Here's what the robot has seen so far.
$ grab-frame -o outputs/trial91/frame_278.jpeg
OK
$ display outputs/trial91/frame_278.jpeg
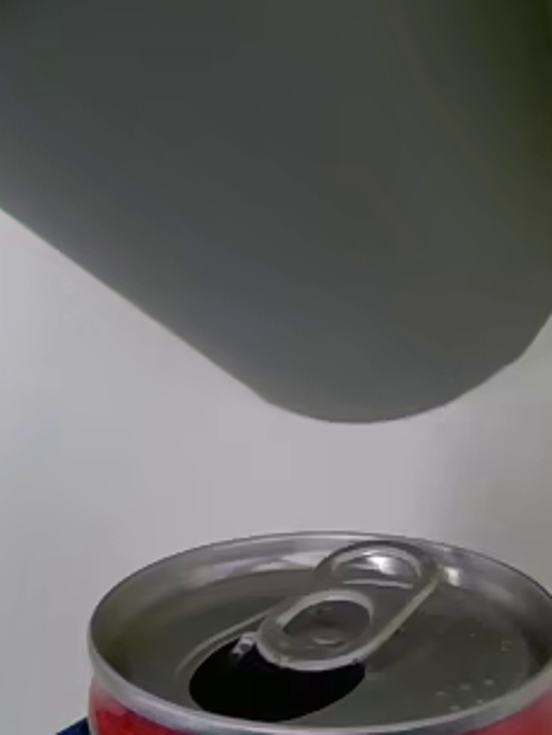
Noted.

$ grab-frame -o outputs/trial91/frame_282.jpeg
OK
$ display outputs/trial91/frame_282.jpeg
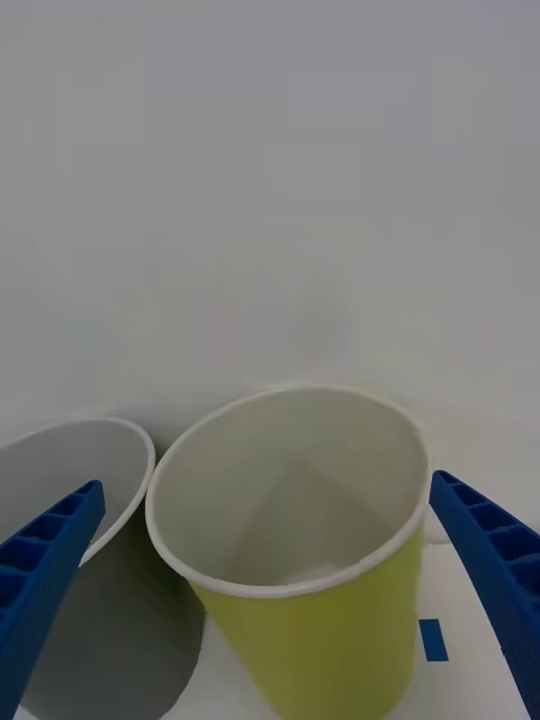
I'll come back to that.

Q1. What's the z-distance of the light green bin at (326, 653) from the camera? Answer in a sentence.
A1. That's 28.2 centimeters.

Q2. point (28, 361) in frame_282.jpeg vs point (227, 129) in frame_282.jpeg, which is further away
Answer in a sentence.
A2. Point (28, 361) in frame_282.jpeg is the farther one.

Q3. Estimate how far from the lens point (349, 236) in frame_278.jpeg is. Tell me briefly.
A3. Somewhere near 24.9 centimeters.

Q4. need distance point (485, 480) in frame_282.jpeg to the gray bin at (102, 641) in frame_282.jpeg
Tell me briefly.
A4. About 38.4 centimeters.

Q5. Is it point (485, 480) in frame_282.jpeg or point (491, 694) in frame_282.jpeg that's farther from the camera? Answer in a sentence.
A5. The more distant is point (485, 480) in frame_282.jpeg.

